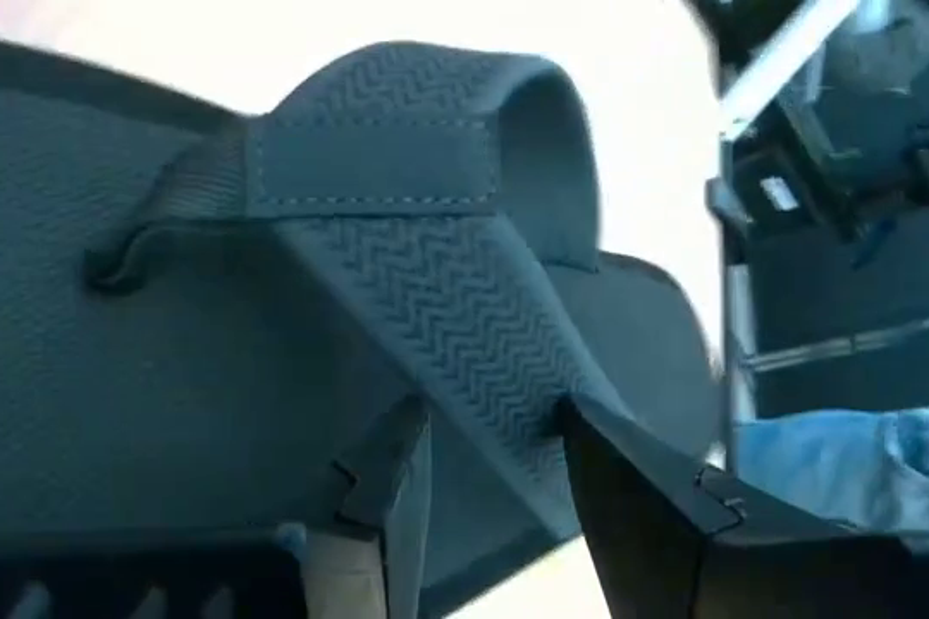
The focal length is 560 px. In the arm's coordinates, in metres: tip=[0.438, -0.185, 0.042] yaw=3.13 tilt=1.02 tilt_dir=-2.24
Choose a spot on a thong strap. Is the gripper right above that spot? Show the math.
Thong strap: pixel (486, 404)
Where the gripper would land: (499, 412)
Gap right in the picture ≈ -0.009 m
Gap up in the picture ≈ -0.001 m
Picture right, in the arm's axes = (cos(yaw), sin(yaw)) = (cos(3.13), sin(3.13)) = (-1.000, 0.012)
Picture up, in the arm's axes = (-sin(yaw), cos(yaw)) = (-0.012, -1.000)
Move = gap right × picture right + gap up × picture up = -0.009 × (-1.000, 0.012) + (-0.001) × (-0.012, -1.000) = (0.009, 0.001) m
Target = tip + move = (0.438, -0.185) + (0.009, 0.001) = (0.447, -0.184) m
Distance to move = √(0.009² + 0.001²) = 0.009 m
Lined up (within 0.02 m)? 0.009 < 0.02, so yes
